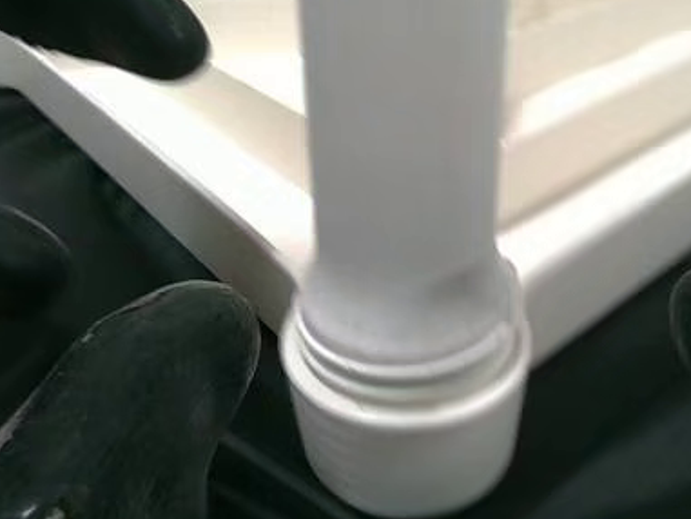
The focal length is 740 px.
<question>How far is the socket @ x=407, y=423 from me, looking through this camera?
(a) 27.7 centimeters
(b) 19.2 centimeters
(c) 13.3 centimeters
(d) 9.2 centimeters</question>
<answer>c</answer>
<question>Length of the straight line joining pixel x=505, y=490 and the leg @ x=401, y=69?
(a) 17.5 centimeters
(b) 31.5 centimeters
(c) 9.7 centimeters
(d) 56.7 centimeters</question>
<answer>c</answer>
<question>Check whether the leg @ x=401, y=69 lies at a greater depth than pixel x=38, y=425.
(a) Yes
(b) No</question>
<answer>a</answer>
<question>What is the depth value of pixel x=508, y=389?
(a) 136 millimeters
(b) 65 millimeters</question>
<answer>a</answer>
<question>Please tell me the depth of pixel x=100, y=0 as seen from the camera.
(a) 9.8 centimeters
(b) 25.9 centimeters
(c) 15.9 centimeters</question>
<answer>c</answer>
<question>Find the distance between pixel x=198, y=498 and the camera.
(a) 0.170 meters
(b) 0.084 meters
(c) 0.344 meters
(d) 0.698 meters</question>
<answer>b</answer>
